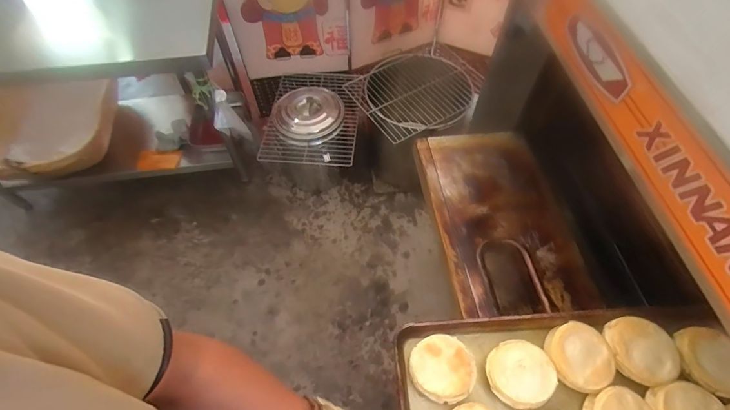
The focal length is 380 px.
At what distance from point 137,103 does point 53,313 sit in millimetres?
2230

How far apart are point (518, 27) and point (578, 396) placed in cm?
72.6

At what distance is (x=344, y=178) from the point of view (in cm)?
192.7

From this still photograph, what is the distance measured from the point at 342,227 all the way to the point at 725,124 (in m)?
1.52

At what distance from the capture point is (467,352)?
60.9 centimetres

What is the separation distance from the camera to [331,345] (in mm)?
1512

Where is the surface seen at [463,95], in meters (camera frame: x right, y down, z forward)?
(0.437, -0.483, 1.658)

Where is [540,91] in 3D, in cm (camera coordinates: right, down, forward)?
(39.1, -25.3, 83.9)

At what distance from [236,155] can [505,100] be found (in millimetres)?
1355

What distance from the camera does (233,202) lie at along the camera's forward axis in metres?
1.93

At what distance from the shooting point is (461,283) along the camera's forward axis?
0.73 m

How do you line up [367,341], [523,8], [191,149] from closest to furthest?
[523,8] → [367,341] → [191,149]

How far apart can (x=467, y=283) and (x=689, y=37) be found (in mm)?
498

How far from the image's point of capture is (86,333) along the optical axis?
0.27 meters

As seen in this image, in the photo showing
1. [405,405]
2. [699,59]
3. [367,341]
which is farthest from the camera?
[367,341]

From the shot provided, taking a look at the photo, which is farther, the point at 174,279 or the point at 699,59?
the point at 174,279

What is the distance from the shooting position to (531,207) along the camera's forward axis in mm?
823

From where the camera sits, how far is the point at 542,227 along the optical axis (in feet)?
2.62

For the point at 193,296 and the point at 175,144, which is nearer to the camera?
the point at 193,296

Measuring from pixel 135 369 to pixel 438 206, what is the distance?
0.64 meters

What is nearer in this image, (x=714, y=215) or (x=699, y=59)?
(x=714, y=215)

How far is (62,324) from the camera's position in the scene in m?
0.25

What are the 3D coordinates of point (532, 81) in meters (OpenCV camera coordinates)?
(0.374, -0.275, 0.837)
